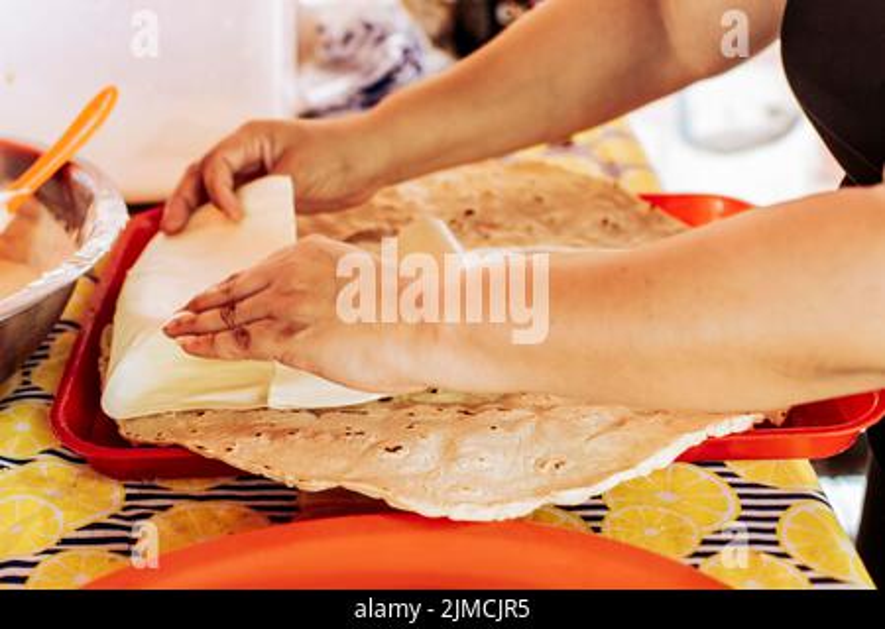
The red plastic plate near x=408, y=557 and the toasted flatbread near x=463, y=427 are 14 cm apart.
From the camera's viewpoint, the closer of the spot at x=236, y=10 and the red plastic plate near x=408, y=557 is the red plastic plate near x=408, y=557.
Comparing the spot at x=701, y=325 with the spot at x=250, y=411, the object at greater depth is the spot at x=250, y=411.
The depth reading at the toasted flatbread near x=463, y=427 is 113 cm.
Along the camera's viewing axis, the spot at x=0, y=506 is 111 cm out.
